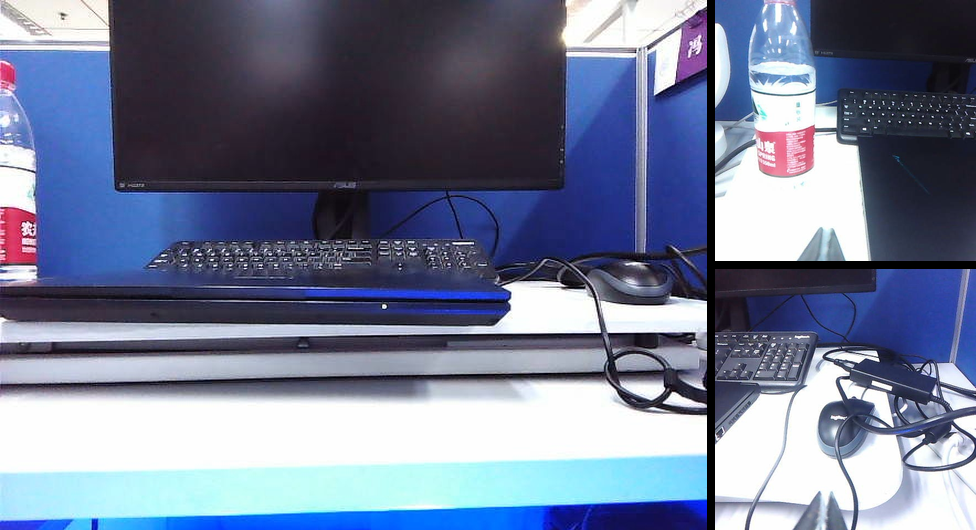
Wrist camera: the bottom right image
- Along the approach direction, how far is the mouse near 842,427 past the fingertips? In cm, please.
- 13.8 centimetres.
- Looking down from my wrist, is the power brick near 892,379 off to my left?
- No.
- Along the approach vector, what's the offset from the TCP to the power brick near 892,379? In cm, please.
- 28.3 centimetres.
